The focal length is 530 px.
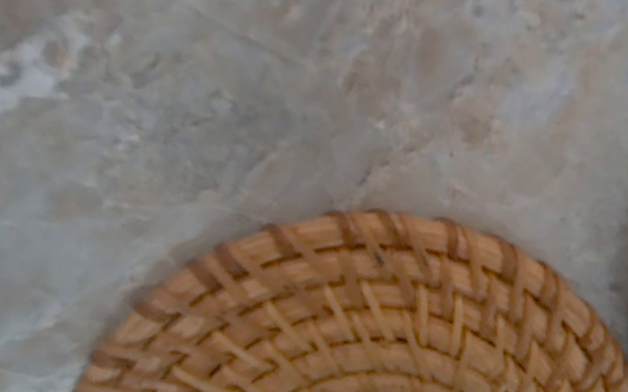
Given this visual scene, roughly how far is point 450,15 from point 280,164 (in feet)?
0.115

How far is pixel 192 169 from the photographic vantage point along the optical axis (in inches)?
3.58

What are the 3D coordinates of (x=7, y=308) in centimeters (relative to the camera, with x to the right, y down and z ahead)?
(-4.6, 1.7, 9.8)

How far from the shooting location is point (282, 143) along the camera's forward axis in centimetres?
8.9

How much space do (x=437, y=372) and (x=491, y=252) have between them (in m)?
0.021

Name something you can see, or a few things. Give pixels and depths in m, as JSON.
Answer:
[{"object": "rattan mat", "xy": [343, 362], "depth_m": 0.090}]

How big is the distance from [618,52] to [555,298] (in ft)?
0.133

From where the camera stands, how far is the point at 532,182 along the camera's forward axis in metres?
0.085

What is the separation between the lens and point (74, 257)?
9.5 cm

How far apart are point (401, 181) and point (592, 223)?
0.035 metres

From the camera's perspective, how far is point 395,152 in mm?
87

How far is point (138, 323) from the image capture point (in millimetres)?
92

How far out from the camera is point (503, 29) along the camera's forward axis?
0.082m

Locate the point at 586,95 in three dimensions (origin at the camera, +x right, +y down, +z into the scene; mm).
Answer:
(46, -16, 82)

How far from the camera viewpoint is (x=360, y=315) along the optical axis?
8.8 cm
